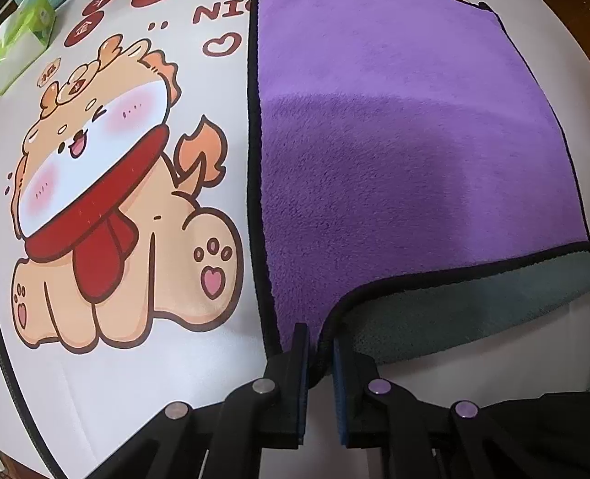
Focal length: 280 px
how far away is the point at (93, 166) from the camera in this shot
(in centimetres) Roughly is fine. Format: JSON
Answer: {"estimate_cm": 15}
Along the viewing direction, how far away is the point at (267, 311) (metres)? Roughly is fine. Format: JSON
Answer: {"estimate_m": 0.14}
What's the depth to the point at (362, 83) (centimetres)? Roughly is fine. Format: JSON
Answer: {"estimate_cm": 16}
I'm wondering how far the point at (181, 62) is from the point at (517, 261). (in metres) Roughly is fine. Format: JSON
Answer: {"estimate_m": 0.28}
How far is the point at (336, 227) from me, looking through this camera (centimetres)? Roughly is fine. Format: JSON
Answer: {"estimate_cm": 15}
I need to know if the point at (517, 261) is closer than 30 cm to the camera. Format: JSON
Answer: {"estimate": true}
